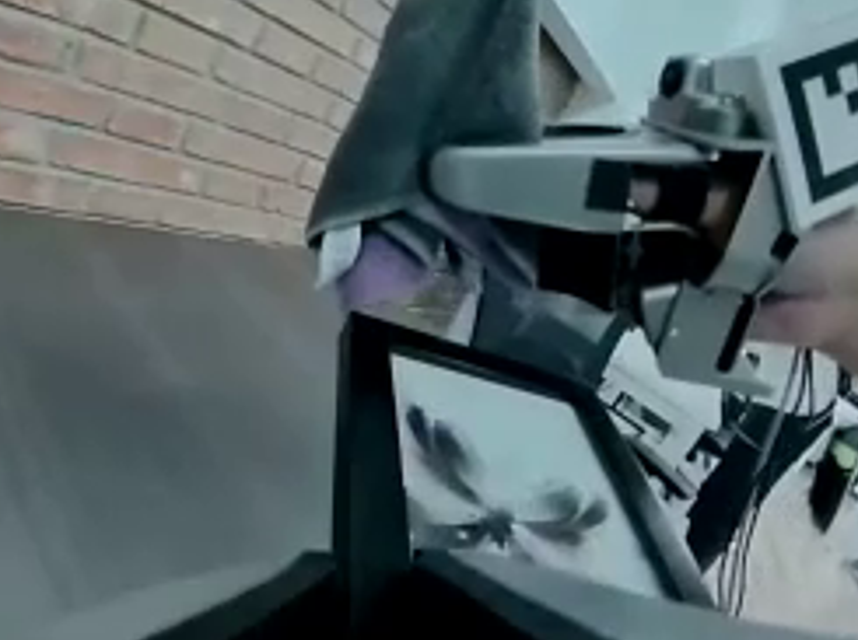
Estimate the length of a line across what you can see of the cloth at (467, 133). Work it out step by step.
Real span ≈ 7.7 cm
Opposite edges: (350, 127), (538, 137)
Span in pixels = √((538 - 350)² + (137 - 127)²) = 188 px
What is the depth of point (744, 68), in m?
0.168
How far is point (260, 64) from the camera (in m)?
0.770
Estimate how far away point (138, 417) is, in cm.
41.1
